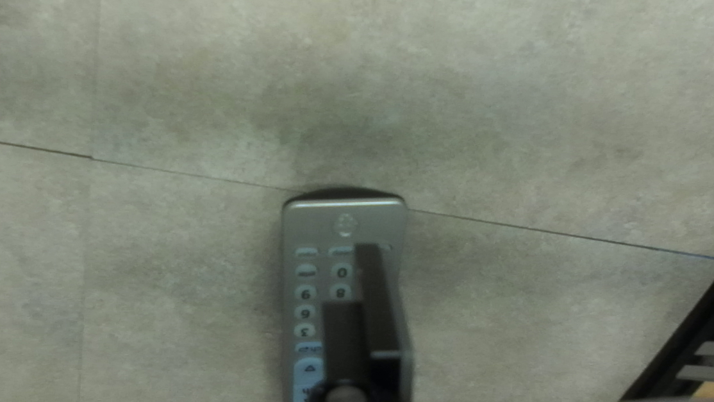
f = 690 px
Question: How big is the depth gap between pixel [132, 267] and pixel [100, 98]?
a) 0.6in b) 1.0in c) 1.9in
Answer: c

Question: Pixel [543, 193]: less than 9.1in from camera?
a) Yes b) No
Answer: b

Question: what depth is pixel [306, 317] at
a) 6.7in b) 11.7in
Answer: b

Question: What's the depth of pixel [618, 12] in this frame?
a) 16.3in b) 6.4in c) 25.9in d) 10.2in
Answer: d

